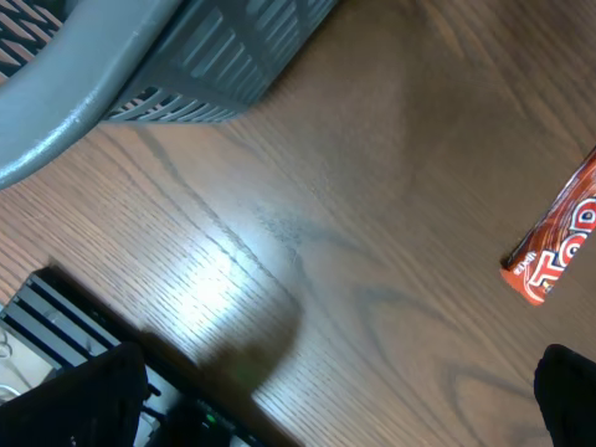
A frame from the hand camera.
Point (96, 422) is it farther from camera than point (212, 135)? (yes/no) no
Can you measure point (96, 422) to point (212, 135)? roughly 0.315 m
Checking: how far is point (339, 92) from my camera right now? roughly 0.356 m
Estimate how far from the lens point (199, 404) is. roughly 0.377 m
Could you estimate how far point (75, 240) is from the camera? roughly 0.401 m
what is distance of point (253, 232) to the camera roughly 0.380 m
